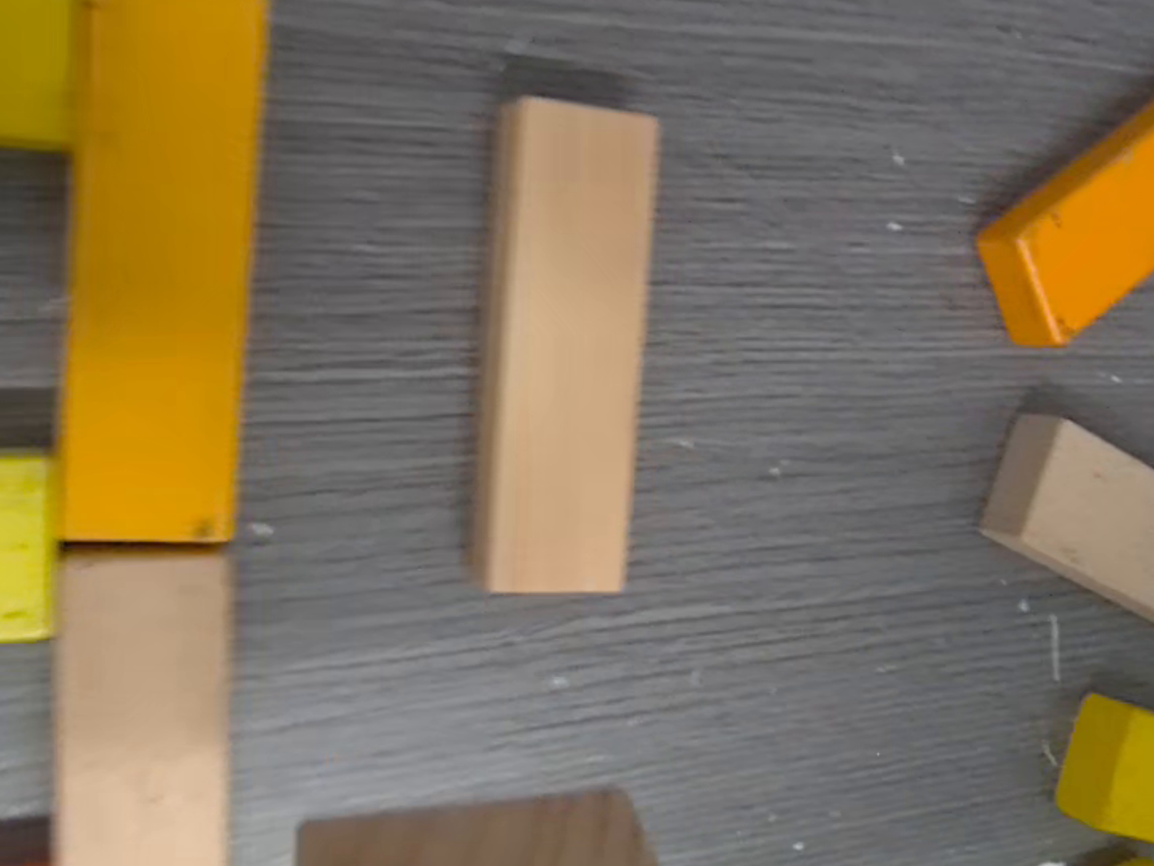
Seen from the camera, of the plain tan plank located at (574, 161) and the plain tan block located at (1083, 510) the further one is the plain tan block.
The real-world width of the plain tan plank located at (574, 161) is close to 32 millimeters.
